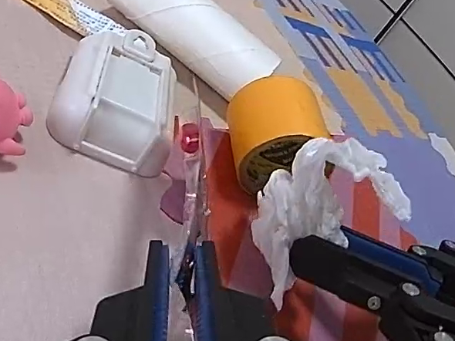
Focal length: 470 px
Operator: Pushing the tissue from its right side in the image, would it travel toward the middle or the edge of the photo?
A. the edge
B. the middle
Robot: B. the middle
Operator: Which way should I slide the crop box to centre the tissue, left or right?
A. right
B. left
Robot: A. right
